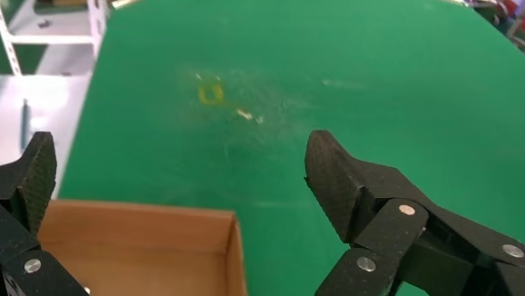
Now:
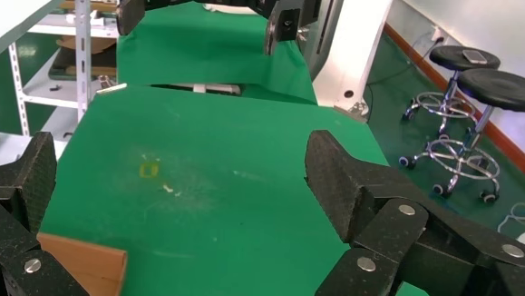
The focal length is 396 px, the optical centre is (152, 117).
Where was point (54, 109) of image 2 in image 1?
[47, 48]
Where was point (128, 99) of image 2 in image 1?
[155, 9]
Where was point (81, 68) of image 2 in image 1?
out of view
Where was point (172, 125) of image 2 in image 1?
[223, 34]
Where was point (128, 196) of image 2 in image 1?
[195, 131]
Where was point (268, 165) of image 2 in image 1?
[364, 68]
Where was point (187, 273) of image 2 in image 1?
[312, 228]
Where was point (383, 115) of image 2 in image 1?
hidden
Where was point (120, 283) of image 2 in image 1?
[228, 259]
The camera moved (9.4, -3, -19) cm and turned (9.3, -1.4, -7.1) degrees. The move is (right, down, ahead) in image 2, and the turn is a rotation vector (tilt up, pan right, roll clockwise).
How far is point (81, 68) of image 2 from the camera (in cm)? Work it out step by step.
In image 1: out of view, so can't triangulate
Estimated depth ≈ 84.4 cm
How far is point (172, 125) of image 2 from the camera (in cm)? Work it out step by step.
In image 1: (223, 34)
Lens distortion: small
Corrected for the turn = (223, 34) rotated by (-9.3, 1.4, 7.1) degrees = (237, 109)
Parallax in x = 237 - 172 = 65 px
Pixels from centre = 237 - 152 = 85 px
Depth = (focal length · move right - pixels from centre · move ahead) / parallax = (396 · 9.4 - 85 · (-19)) / 65 = (3722.4 - (-1615)) / 65 = 5337.4 / 65 = 82.1 cm
